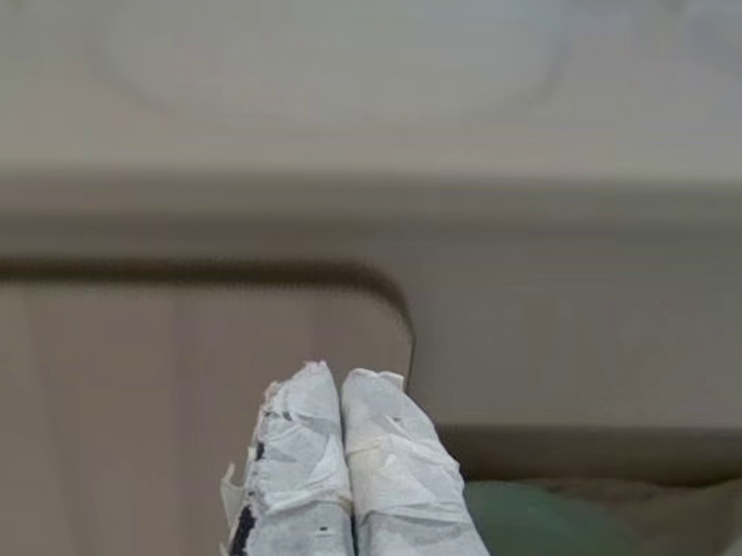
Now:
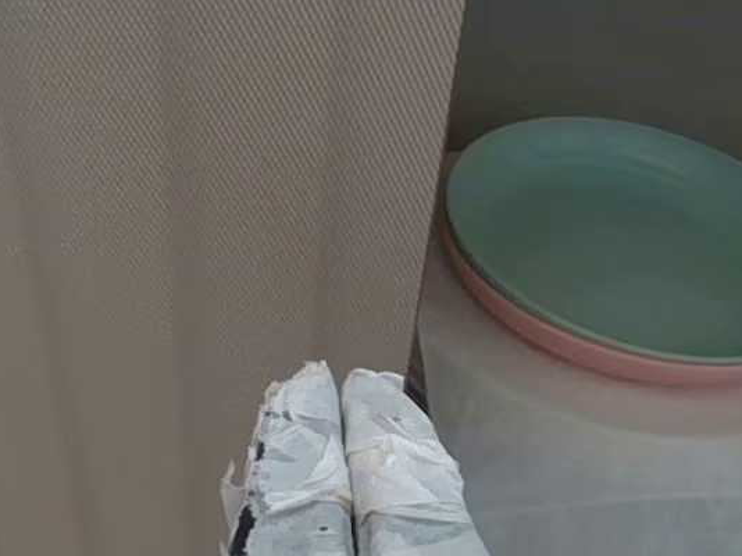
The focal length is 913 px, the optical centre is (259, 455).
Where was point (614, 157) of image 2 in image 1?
[509, 514]
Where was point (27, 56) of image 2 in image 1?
out of view
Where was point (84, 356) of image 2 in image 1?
out of view
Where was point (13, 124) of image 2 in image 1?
out of view
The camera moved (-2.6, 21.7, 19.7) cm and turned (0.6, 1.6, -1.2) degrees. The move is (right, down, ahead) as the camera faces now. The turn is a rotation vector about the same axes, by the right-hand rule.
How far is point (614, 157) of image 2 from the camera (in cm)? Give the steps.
Match in image 1: (509, 514)
Lens distortion: small
With the camera's turn undone = (509, 514) rotated by (-0.6, -1.6, 1.2) degrees = (481, 528)
Shift in y = 528 − 157 = 371 px
Pixels from centre = 528 − 455 = 73 px
Depth = (focal length × move down − pixels from centre × move ahead) / shift = (913 × 21.7 − 73 × 19.7) / 371 = (19812.1 − 1438.1) / 371 = 18374 / 371 = 49.5 cm
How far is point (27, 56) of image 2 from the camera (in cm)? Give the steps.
Match in image 1: out of view, so can't triangulate
Depth by eye ≈ 21.5 cm
